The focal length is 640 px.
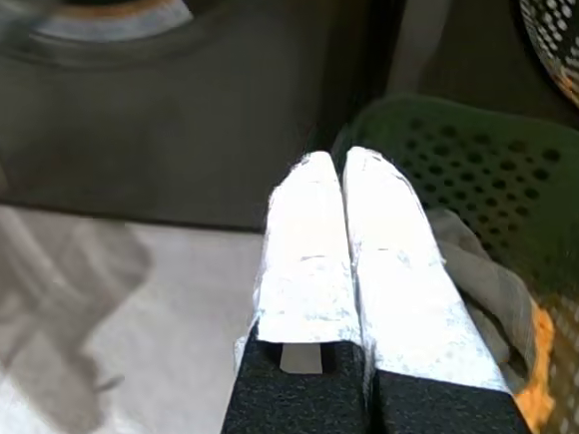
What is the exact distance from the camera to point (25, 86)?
2.572ft

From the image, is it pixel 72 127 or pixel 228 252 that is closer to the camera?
pixel 72 127

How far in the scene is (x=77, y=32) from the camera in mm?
707

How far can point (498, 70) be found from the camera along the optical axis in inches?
26.13

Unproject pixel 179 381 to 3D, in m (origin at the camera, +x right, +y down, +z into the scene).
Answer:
(-0.137, 0.204, 0.817)

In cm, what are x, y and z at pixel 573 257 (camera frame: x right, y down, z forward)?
(31.4, 4.4, 71.7)

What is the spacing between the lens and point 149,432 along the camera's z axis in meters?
0.77

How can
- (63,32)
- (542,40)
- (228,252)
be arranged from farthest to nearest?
(228,252) > (63,32) > (542,40)

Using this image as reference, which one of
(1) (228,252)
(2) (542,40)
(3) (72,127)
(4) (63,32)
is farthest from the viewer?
(1) (228,252)

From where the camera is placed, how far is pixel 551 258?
77.3 cm

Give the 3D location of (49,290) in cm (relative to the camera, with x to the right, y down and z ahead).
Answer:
(-32.7, 10.0, 89.1)

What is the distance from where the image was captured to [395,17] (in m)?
0.67

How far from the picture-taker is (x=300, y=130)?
0.80m

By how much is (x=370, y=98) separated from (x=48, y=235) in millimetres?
517

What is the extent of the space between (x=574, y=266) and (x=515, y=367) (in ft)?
0.44

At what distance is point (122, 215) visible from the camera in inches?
37.88

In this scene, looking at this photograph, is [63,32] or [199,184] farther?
[199,184]

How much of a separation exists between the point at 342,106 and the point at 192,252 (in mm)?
323

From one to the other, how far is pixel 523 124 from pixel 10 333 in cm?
68.0

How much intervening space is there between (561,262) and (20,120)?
0.69 meters

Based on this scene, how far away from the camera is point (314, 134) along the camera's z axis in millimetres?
804

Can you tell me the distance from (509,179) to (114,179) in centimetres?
52.1
